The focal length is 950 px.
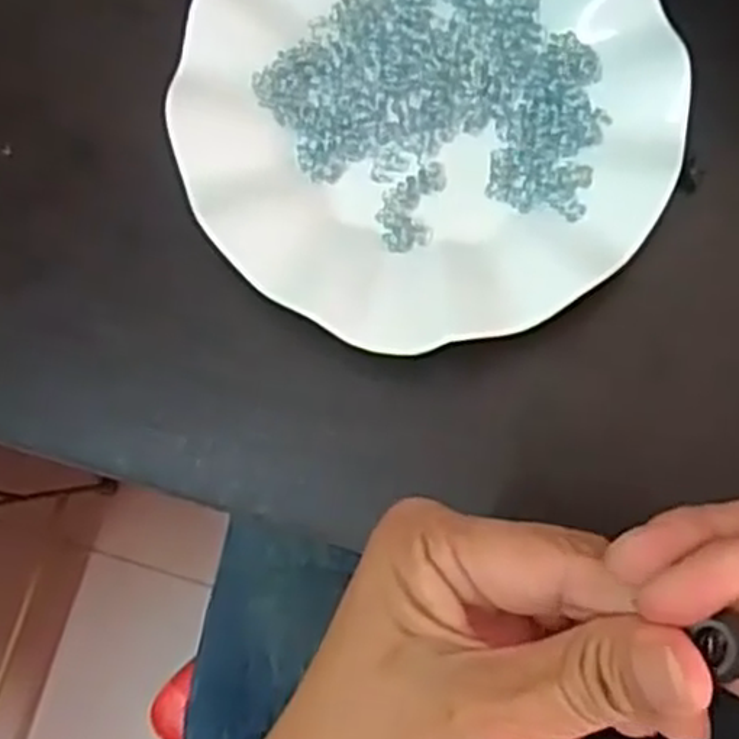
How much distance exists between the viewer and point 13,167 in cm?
38.0

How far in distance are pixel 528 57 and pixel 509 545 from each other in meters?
0.213

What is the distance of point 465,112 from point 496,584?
0.667ft

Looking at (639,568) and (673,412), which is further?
(673,412)

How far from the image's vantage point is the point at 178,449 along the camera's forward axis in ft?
1.151

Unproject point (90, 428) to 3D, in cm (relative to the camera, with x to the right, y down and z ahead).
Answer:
(-9.9, 2.0, 35.7)

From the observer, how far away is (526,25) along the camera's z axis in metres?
0.361

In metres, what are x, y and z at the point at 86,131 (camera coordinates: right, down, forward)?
(-0.106, -0.092, 0.372)

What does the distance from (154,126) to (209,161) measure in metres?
0.023

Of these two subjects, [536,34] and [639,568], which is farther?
[536,34]

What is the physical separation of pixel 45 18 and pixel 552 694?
311 millimetres

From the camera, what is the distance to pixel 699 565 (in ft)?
0.642

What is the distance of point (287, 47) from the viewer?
36.6cm

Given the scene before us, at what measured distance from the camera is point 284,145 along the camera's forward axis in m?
0.361

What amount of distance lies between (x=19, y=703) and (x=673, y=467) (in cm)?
88.9

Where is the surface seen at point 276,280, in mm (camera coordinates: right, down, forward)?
(-32, -32, 341)

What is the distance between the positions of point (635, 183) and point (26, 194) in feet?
0.758

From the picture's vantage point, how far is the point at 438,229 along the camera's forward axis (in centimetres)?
35.2

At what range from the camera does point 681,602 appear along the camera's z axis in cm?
19.3

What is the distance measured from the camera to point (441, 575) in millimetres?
223
